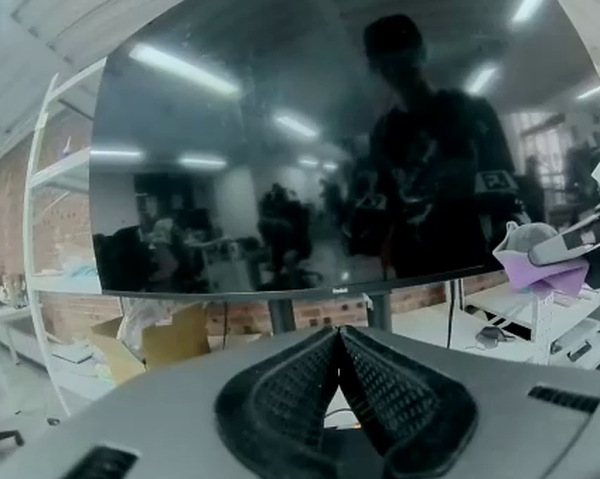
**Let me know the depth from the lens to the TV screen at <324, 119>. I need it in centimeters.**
About 28.5 cm.

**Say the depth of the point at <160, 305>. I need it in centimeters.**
Its depth is about 69.2 cm.

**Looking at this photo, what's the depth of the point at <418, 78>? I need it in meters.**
I'd estimate 0.235 m.

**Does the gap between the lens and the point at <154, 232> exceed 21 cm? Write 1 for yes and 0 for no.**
1

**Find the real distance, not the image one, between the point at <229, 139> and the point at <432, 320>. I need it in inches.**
That's roughly 45.5 in.

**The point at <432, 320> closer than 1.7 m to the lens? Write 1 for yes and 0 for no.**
1

